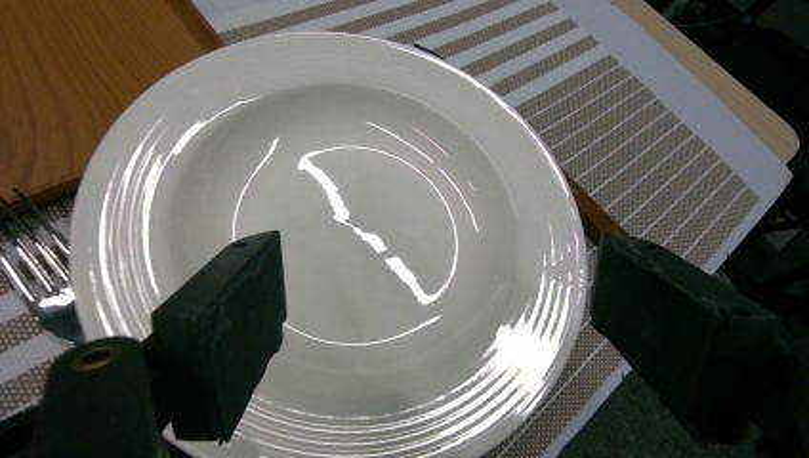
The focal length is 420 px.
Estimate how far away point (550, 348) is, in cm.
16.8
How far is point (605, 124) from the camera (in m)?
0.290
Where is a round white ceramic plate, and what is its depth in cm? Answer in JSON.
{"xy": [315, 136], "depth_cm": 21.6}
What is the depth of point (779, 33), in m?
0.866
